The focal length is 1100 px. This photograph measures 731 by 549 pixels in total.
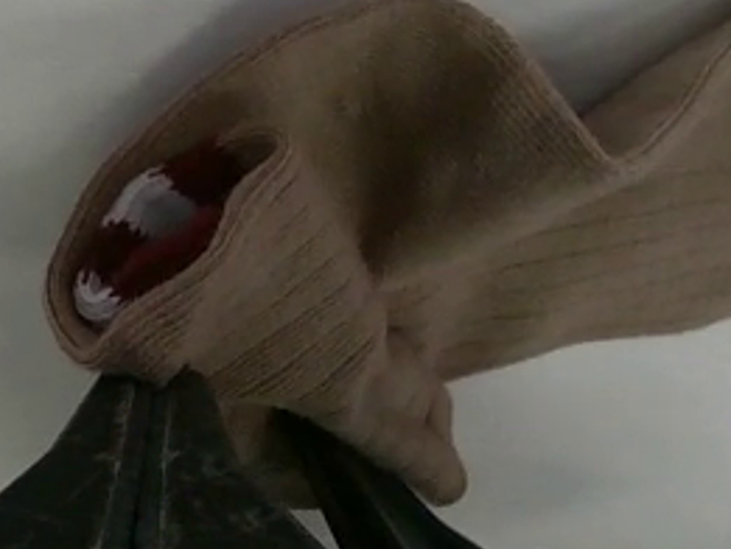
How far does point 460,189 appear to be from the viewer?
0.547 feet

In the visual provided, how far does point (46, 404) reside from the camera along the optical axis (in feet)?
0.584

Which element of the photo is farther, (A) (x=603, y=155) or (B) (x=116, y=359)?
(A) (x=603, y=155)

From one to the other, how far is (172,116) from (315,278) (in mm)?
30

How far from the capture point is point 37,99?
14.3 centimetres

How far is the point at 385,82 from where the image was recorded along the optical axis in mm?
157

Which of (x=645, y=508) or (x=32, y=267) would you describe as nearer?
(x=32, y=267)

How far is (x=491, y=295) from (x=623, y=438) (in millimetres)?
64

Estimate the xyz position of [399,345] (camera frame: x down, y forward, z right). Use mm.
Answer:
(12, 187, 5)

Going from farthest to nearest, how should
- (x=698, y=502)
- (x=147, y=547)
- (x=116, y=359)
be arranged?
1. (x=698, y=502)
2. (x=116, y=359)
3. (x=147, y=547)

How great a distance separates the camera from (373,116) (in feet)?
0.526

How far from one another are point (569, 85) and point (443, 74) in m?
0.026

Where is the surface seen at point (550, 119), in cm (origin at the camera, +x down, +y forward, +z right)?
(-2.2, 15.8, 2.5)

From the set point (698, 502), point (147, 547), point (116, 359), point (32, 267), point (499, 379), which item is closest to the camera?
point (147, 547)

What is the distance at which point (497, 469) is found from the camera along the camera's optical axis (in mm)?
231

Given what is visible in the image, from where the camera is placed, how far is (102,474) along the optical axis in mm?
99

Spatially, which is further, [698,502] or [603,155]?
[698,502]

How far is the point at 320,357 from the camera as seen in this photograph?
0.159 meters

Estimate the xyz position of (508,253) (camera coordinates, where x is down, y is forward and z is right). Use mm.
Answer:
(-4, 187, 23)

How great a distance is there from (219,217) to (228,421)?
29 mm

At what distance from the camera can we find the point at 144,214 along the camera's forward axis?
15.1cm

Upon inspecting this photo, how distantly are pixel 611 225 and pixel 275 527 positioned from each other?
0.379ft

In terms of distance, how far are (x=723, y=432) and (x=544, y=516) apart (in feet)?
0.138
